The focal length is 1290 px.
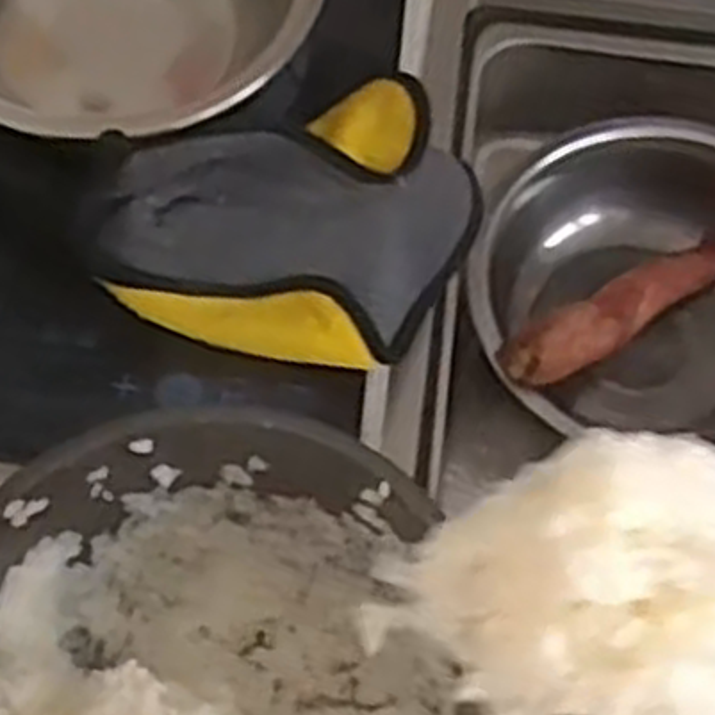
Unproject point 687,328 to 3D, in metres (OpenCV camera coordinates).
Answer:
(0.187, -0.016, 0.751)

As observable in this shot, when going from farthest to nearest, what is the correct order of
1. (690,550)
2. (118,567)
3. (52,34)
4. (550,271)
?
1. (550,271)
2. (52,34)
3. (118,567)
4. (690,550)

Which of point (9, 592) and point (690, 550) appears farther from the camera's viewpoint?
point (9, 592)

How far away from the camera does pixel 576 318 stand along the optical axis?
680 millimetres

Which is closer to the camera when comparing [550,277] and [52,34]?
[52,34]

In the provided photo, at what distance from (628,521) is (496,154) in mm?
456

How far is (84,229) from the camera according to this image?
586mm

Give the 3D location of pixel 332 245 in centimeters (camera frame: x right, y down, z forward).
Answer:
(-1.2, -5.0, 58.6)

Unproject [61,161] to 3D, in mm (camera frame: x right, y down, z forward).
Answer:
(-138, -91, 600)

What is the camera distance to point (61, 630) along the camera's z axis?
0.544 meters

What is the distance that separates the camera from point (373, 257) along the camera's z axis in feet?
1.917

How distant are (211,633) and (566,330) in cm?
24.7

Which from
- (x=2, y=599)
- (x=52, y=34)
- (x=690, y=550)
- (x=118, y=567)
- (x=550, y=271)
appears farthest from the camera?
(x=550, y=271)

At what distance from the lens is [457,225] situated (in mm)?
621

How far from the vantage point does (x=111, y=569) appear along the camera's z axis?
1.833ft

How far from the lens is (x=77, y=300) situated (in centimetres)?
57.9

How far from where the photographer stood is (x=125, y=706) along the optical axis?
0.472 meters

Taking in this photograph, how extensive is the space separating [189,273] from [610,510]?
0.942ft

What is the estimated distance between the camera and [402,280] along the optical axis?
593 millimetres

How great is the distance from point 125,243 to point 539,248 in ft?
0.855

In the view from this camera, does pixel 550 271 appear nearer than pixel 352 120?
No

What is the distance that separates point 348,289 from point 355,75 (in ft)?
0.424
